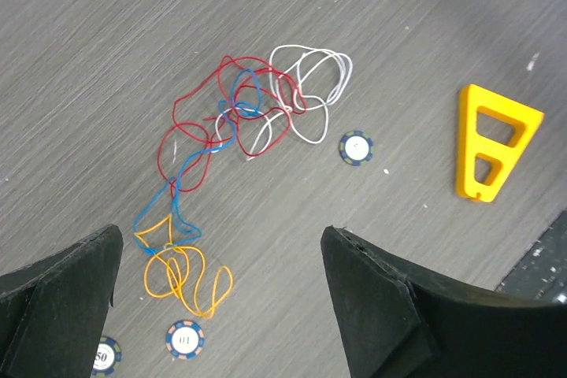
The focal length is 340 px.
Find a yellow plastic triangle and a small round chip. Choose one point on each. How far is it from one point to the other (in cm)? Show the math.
Yellow plastic triangle: at (482, 101), depth ≈ 38.9 cm
Small round chip: at (185, 338), depth ≈ 36.0 cm
Gap in the image plane ≈ 42.6 cm
Depth gap = 38.9 - 36.0 = 2.9 cm
Distance = √(gap in the image plane² + depth gap²) = √(42.6² + 2.9²) = 42.7 cm
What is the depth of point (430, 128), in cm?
39.9
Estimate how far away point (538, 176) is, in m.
0.41
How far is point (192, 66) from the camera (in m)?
0.38
